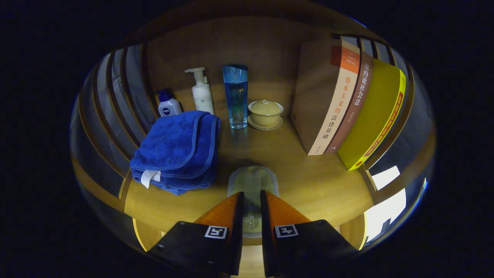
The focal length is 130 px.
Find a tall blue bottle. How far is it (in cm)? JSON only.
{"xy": [235, 97], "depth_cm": 25.7}
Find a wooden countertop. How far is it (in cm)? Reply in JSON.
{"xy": [308, 182], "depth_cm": 20.7}
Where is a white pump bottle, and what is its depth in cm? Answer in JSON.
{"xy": [202, 92], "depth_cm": 26.0}
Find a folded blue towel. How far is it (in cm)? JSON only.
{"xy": [176, 151], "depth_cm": 17.7}
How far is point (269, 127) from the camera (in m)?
0.305
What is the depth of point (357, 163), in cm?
19.5
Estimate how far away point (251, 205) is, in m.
0.126
